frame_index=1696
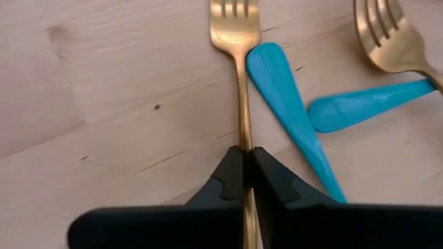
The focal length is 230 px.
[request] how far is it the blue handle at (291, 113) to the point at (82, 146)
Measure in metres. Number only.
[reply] 0.093
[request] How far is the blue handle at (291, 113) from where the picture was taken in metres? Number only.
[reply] 0.100
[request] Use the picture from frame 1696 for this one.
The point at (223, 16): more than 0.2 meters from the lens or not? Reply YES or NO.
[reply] NO
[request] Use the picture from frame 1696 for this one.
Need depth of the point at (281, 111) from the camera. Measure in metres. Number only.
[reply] 0.100
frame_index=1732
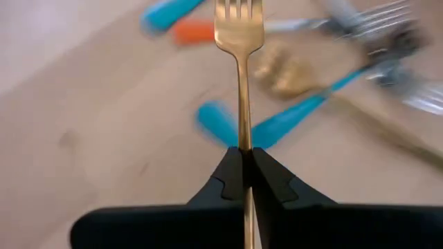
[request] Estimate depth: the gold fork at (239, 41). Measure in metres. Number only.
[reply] 0.107
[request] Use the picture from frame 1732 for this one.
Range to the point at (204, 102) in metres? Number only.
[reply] 0.163
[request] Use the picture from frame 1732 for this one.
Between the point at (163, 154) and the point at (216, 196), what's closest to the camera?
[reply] point at (216, 196)
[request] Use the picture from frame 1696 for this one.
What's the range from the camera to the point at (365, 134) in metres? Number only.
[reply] 0.107
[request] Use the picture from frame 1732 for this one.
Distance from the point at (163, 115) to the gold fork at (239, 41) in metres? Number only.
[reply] 0.079
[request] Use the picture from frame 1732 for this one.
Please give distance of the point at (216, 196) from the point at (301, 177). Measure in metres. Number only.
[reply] 0.116
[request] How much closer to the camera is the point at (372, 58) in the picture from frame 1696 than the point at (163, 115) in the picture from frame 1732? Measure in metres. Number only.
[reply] 0.057
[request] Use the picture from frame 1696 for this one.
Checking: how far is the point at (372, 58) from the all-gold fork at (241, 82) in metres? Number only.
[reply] 0.061
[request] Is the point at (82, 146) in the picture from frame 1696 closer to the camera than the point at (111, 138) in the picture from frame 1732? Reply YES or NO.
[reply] YES
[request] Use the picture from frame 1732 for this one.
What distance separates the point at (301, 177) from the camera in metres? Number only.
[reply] 0.161
